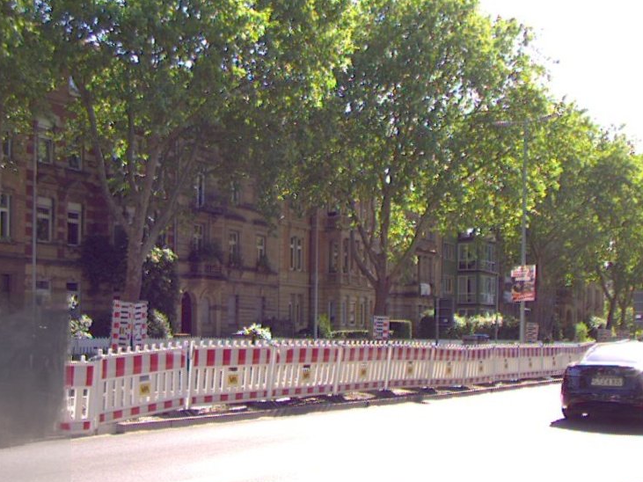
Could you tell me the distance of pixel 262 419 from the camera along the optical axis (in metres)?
12.7

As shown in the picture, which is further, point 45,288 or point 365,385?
point 45,288

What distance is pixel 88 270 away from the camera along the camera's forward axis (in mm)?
42909

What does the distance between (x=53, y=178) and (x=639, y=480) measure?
36885 mm

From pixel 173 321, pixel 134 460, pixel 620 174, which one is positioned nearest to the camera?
pixel 134 460

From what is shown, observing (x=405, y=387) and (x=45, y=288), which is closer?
(x=405, y=387)

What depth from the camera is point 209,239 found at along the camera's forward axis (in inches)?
1976

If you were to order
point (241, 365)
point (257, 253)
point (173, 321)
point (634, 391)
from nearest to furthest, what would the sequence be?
point (241, 365) → point (634, 391) → point (173, 321) → point (257, 253)

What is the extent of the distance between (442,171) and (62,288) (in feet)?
68.2

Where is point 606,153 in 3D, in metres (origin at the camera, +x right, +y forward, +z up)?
(22.01, 73.16, 6.36)

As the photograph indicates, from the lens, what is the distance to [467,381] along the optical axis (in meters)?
22.7

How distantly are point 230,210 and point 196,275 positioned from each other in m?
6.48

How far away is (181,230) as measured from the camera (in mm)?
50051

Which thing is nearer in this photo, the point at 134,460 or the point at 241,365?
the point at 134,460

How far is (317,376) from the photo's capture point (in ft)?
53.0

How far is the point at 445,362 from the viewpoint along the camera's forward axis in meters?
21.5

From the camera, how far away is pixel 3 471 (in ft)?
24.6

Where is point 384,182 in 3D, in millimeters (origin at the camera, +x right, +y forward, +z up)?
(3547, 52512, 3195)

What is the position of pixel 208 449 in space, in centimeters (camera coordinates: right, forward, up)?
(-126, 946, -222)

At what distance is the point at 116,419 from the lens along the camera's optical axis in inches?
440

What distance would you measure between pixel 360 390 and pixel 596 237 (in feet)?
196

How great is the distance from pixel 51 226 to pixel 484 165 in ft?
81.6

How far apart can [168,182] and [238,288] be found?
16131 millimetres
